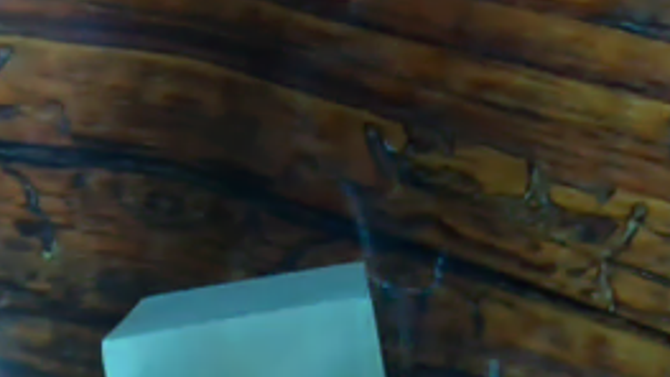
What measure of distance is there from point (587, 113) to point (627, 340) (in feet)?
0.35

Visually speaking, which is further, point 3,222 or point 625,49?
point 3,222

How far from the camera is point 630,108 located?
524 millimetres

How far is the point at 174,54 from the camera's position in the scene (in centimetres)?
53.4

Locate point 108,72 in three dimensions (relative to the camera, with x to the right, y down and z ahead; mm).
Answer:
(-107, -55, 538)

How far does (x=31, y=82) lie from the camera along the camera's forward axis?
0.54m

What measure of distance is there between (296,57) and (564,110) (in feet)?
0.41

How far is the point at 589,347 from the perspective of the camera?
1.802 ft

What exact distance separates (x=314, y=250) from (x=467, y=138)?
90 millimetres

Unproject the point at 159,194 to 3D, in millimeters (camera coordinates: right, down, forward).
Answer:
(-84, 3, 549)

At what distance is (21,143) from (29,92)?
25 millimetres

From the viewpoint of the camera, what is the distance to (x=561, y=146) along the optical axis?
530mm

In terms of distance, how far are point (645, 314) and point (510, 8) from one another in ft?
0.51

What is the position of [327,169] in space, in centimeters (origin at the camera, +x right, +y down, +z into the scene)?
(-0.4, -0.9, 54.0)

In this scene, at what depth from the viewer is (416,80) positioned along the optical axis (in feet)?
1.73

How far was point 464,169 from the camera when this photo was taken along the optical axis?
1.757ft

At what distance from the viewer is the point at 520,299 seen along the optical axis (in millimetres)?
547

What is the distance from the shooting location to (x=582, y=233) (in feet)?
1.76

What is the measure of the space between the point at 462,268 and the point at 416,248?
0.076 feet
